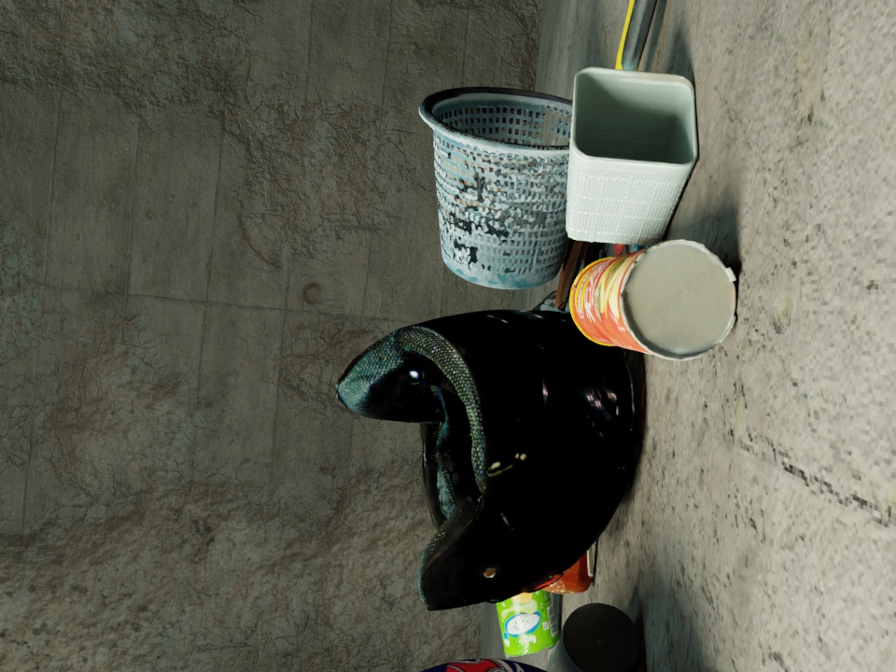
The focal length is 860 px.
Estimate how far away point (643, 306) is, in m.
0.547
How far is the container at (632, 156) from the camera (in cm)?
66.4
